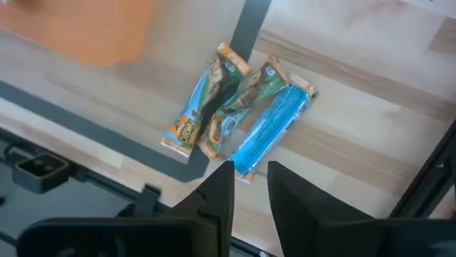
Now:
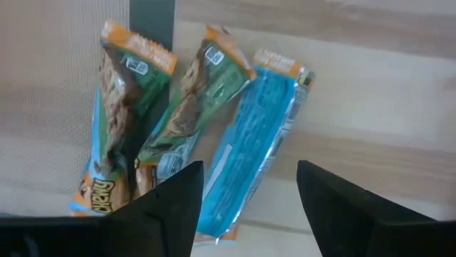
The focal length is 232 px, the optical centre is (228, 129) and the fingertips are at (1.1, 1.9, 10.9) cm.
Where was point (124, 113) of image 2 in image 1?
[217, 88]
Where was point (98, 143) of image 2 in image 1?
[198, 100]
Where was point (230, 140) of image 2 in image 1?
[265, 116]
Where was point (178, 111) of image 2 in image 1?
[244, 94]
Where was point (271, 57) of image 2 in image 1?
[298, 78]
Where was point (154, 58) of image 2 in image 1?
[238, 65]
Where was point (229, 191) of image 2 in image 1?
[258, 143]
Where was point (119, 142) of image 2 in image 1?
[209, 102]
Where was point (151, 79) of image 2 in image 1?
[234, 75]
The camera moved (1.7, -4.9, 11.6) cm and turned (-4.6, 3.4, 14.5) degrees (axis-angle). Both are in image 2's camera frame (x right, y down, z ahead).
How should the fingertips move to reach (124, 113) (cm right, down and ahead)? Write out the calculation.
In image 1: (217, 88)
Lens distortion: small
Corrected for the turn = (217, 88) rotated by (4.6, -3.4, -14.5) degrees = (190, 74)
Shift in x = 190 - 124 = 66 px
Pixels from centre = 190 - 228 = -38 px
Depth = (focal length * move right - pixels from centre * move ahead) / shift = (232 * 1.7 - (-38) * 11.6) / 66 = (394.4 - (-440.8)) / 66 = 835.2 / 66 = 12.7 cm
Right of the camera = (x - centre x) * depth / focal length = (124 - 228) * 12.7 / 232 = -5.7 cm
Down from the camera = (y - centre y) * depth / focal length = (113 - 129) * 12.7 / 232 = -0.9 cm
From the fingertips = (right, down, depth) - fingertips = (-5.7, -0.9, 12.7) - (1.1, 1.9, 10.9) = (-6.8, -2.8, 1.8) cm
Between the fingers? no
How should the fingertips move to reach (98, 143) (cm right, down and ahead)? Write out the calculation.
In image 1: (198, 100)
Lens distortion: small
Corrected for the turn = (198, 100) rotated by (4.6, -3.4, -14.5) degrees = (175, 91)
Shift in x = 175 - 98 = 77 px
Pixels from centre = 175 - 228 = -53 px
Depth = (focal length * move right - pixels from centre * move ahead) / shift = (232 * 1.7 - (-53) * 11.6) / 77 = (394.4 - (-614.8)) / 77 = 1009.2 / 77 = 13.1 cm
Right of the camera = (x - centre x) * depth / focal length = (98 - 228) * 13.1 / 232 = -7.3 cm
Down from the camera = (y - centre y) * depth / focal length = (143 - 129) * 13.1 / 232 = 0.8 cm
From the fingertips = (right, down, depth) - fingertips = (-7.3, 0.8, 13.1) - (1.1, 1.9, 10.9) = (-8.4, -1.1, 2.2) cm
Between the fingers? no
